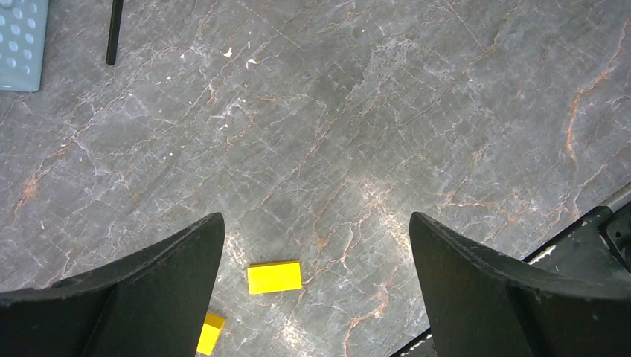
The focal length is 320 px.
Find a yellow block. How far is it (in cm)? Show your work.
Position in the image: (272, 277)
Endpoints: (247, 280), (300, 274)
Size in pixels = √((300 - 247)² + (280 - 274)²) = 53 px
True size ≈ 5.0 cm
Depth = focal length × true size / size in pixels = 320 × 5.0 / 53 = 30.2 cm
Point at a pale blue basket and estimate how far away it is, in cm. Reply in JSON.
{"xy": [27, 25], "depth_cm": 28.8}
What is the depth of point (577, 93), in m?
0.36
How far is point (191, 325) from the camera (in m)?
0.11
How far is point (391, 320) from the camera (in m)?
0.33
